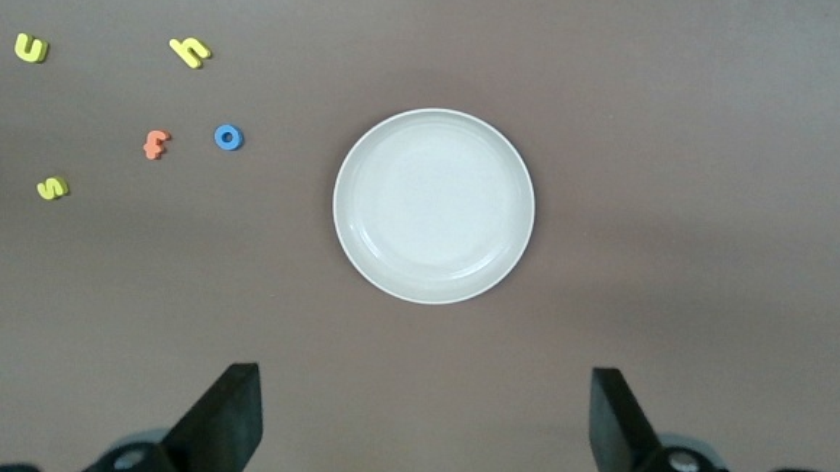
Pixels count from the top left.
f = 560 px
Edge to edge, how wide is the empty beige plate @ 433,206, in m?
0.200 m
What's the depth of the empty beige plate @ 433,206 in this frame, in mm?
572 mm
